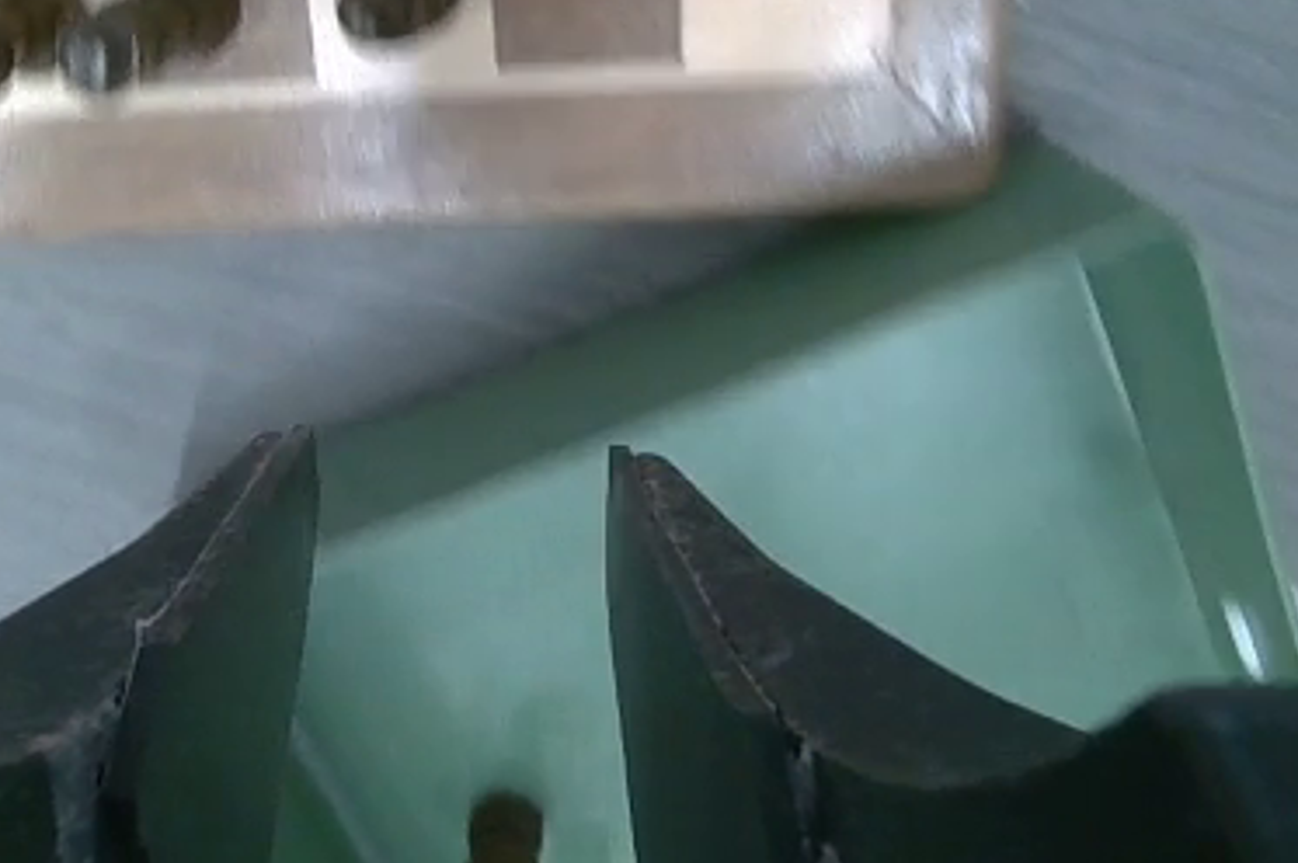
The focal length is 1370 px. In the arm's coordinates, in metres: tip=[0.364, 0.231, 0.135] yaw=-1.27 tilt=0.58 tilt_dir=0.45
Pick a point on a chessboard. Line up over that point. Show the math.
Chessboard: pixel (718, 8)
Going straight down, the gripper lands at: (526, 222)
Gap right in the image: about 0.033 m
Gap up in the image: about 0.042 m
Image right, in the arm's axes = (cos(yaw), sin(yaw)) = (cos(-1.27), sin(-1.27)) = (0.296, -0.955)
Image up, in the arm's axes = (-sin(yaw), cos(yaw)) = (0.955, 0.296)
Move = gap right * image right + gap up * image up = 0.033 * (0.296, -0.955) + 0.042 * (0.955, 0.296) = (0.050, -0.019) m
Goal = tip + move = (0.364, 0.231) + (0.050, -0.019) = (0.414, 0.212) m
Distance to move = sqrt(0.050^2 + (-0.019)^2) = 0.053 m
Lined up to begin with (within 0.02 m)? 0.053 >= 0.02, so no
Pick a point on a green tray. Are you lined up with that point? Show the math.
Green tray: pixel (965, 415)
Going straight down, the gripper lands at: (526, 222)
Gap right in the image: about 0.087 m
Gap up in the image: about -0.037 m
Image right, in the arm's axes = (cos(yaw), sin(yaw)) = (cos(-1.27), sin(-1.27)) = (0.296, -0.955)
Image up, in the arm's axes = (-sin(yaw), cos(yaw)) = (0.955, 0.296)
Move = gap right * image right + gap up * image up = 0.087 * (0.296, -0.955) + (-0.037) * (0.955, 0.296) = (-0.010, -0.094) m
Goal = tip + move = (0.364, 0.231) + (-0.010, -0.094) = (0.354, 0.137) m
Distance to move = sqrt((-0.010)^2 + (-0.094)^2) = 0.095 m
Lined up (within 0.02 m)? 0.095 >= 0.02, so no
